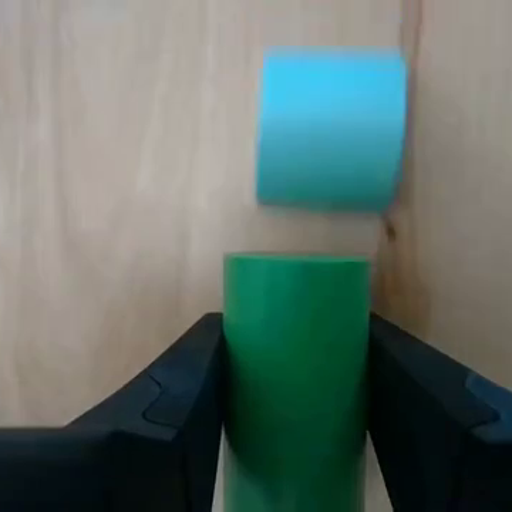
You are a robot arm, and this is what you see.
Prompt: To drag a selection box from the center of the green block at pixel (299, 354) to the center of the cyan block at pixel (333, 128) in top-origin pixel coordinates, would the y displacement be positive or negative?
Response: negative

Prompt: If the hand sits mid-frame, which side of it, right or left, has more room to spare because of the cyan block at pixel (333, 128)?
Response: left

